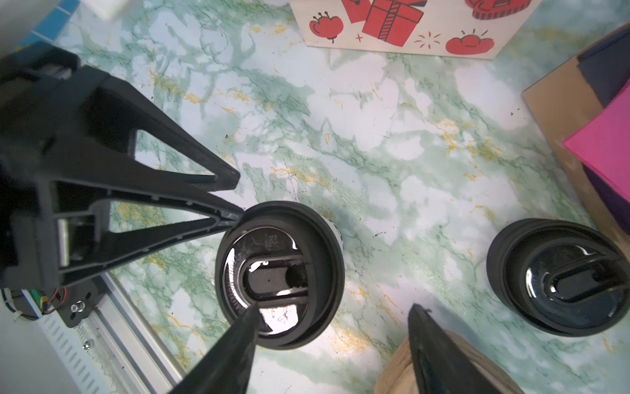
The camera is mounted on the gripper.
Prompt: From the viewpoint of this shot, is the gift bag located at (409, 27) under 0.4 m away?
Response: yes

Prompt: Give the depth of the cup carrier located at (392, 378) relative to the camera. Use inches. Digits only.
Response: 6.8

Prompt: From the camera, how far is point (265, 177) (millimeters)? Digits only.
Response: 268

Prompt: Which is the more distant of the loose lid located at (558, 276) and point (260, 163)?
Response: point (260, 163)

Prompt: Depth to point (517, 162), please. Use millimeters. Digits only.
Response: 219

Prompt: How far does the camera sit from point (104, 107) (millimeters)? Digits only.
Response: 112

